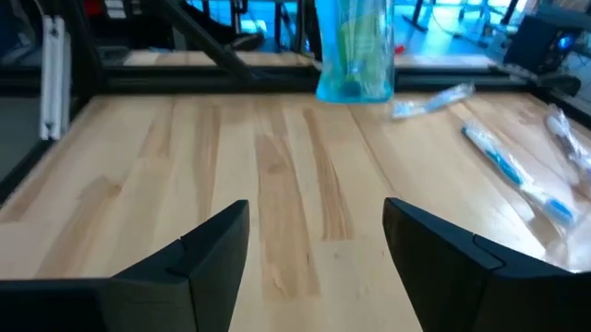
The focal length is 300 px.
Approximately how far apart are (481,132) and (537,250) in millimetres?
191

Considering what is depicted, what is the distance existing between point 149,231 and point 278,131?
197 mm

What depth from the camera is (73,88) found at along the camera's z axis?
41.0 centimetres

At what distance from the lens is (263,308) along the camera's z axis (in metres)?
0.21

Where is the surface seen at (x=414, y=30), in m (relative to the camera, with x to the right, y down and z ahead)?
(1.467, -1.614, 3.641)

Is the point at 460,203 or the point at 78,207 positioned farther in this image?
the point at 460,203

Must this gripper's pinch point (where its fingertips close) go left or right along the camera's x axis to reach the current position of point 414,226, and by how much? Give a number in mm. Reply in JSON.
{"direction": "right", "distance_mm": 24}

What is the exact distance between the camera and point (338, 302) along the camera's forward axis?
8.64 inches

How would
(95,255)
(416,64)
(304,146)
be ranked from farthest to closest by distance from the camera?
(416,64)
(304,146)
(95,255)

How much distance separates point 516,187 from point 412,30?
3.88m

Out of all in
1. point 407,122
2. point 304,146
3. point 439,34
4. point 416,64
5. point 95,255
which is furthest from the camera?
point 439,34

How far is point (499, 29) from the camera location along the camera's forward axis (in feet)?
11.42

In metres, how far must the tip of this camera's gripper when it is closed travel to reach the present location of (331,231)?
0.17

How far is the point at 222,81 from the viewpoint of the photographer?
45.8 centimetres

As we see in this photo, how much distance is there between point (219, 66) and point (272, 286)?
0.38m

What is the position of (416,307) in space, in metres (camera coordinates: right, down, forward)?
(0.036, 0.042, 0.086)

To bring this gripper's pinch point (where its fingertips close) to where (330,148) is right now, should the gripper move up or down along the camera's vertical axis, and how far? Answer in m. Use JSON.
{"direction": "up", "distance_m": 0.036}

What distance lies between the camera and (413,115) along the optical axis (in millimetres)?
441

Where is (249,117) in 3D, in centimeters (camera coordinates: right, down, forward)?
(-6.0, -6.3, 41.4)

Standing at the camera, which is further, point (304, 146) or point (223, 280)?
point (304, 146)

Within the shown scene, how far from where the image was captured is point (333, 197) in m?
0.30

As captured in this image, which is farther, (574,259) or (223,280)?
(574,259)

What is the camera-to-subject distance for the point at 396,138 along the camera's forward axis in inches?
15.49

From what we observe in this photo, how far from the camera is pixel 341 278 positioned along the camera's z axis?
0.23 m

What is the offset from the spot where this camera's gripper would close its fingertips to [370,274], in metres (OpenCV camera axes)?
(0.051, 0.070, 0.129)

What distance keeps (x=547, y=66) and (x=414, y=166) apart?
3202 millimetres

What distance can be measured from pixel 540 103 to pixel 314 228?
18.96 inches
